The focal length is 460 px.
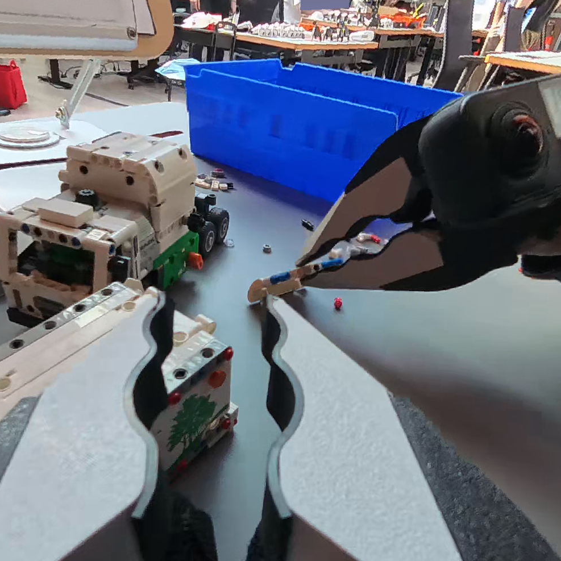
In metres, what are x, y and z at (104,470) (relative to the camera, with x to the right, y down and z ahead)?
(-0.030, 0.032, 0.070)

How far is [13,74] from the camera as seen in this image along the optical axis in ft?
11.91

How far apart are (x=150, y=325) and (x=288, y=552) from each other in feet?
0.22

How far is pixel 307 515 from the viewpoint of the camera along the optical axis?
2.65 inches

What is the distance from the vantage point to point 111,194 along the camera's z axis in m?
0.28

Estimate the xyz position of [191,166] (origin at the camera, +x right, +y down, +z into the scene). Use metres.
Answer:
(-0.063, -0.073, 0.314)

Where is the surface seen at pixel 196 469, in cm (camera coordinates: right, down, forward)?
(-4.1, 9.1, 20.4)

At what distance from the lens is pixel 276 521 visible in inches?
2.73

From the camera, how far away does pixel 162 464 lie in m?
0.18

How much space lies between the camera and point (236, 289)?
356 mm

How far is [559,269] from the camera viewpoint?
0.30 m

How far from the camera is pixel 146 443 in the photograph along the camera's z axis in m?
0.08

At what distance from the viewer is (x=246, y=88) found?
1.813 ft
